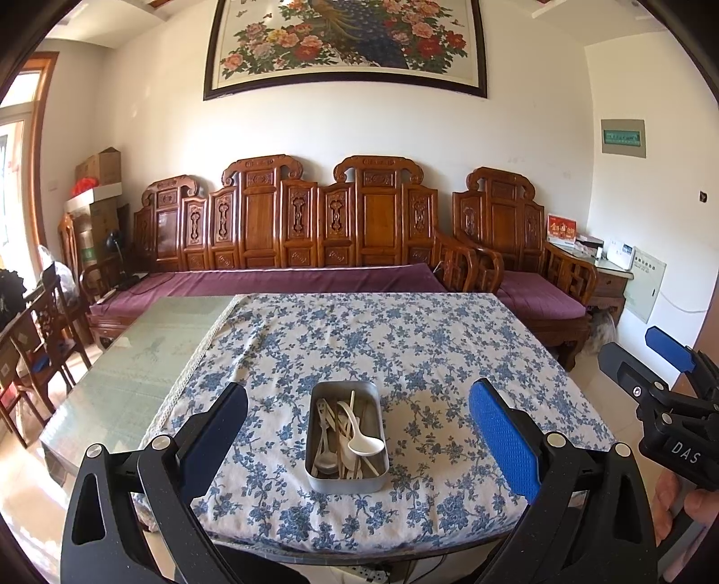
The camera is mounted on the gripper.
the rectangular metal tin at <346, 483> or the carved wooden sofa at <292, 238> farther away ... the carved wooden sofa
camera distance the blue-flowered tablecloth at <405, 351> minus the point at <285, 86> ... -21.8 in
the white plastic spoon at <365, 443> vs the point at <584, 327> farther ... the point at <584, 327>
